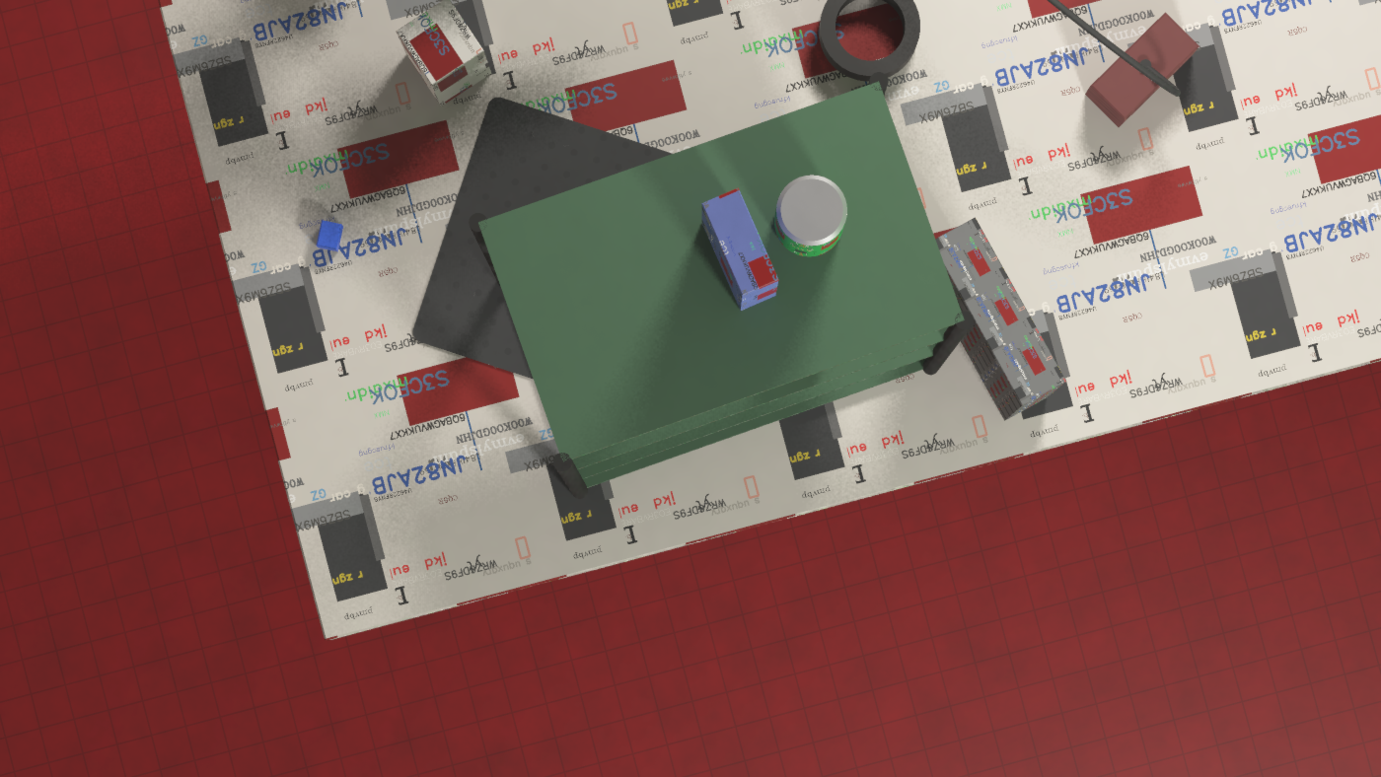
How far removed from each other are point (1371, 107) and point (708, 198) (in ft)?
3.281

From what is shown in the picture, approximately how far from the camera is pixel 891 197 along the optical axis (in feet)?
14.949

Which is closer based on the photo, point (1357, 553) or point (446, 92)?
point (446, 92)

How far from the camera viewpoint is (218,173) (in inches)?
205.81

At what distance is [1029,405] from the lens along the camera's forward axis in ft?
16.813

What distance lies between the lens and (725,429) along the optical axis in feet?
17.042

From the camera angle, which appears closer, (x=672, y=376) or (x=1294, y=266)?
(x=672, y=376)

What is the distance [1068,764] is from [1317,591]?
38.0cm

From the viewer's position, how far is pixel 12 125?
6.020m

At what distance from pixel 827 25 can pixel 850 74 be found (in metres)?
0.061

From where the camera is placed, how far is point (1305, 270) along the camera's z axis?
5.219 m

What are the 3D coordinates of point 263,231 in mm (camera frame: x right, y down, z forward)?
(-467, -172, 5224)

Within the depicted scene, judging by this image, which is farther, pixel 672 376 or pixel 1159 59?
pixel 1159 59

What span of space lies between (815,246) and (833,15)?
79.9 cm

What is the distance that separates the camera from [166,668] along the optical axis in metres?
5.977

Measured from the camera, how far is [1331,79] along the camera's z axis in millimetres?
5232

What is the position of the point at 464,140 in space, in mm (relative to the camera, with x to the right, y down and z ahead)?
(-248, -272, 5229)

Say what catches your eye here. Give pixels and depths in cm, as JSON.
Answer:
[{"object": "can", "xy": [810, 215], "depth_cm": 443.3}, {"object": "block", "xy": [329, 236], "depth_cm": 519.6}]
